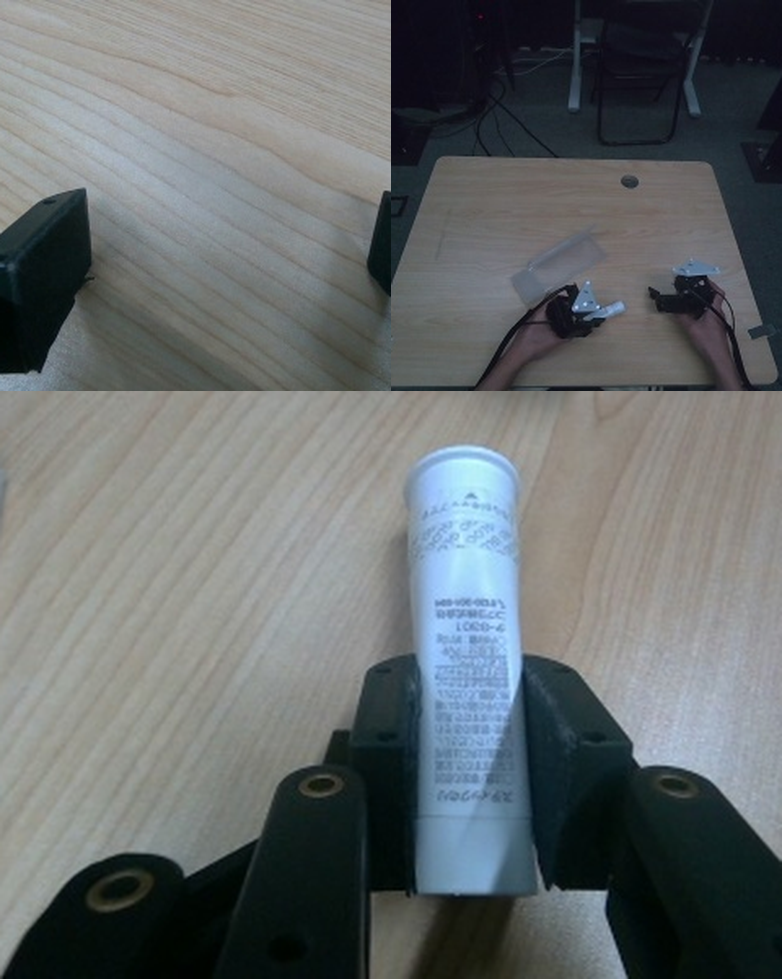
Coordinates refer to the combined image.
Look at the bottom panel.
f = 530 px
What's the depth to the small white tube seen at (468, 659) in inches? Approx. 3.5 inches.
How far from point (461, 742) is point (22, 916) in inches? Approx. 3.5 inches.
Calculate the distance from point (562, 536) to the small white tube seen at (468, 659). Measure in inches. Approx. 2.4 inches.
